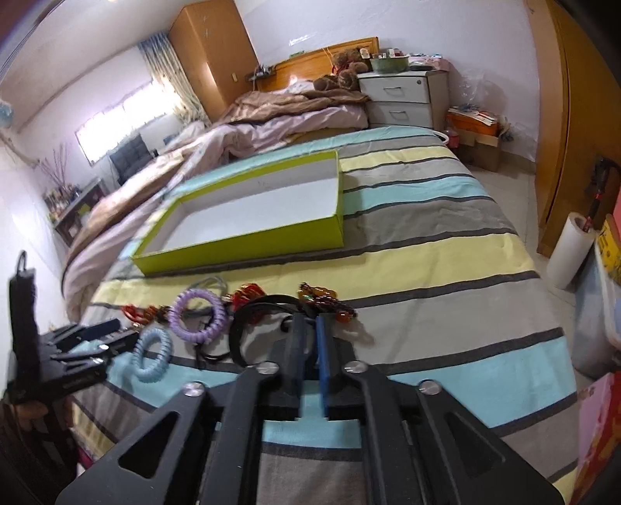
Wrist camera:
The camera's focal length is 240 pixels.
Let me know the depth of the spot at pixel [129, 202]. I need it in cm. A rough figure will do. 73cm.
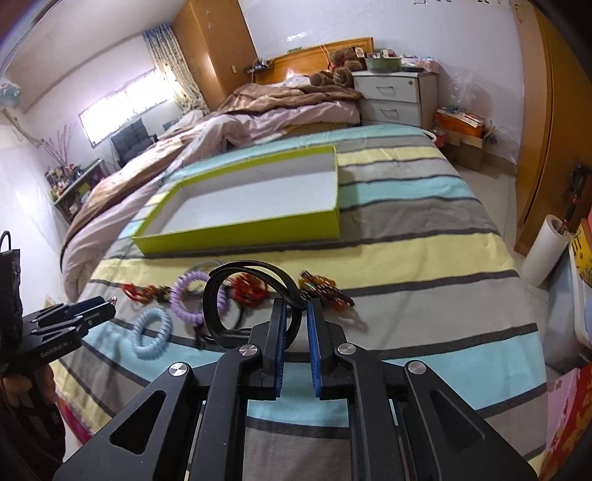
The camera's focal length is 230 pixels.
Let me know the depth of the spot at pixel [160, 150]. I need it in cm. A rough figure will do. 127cm.
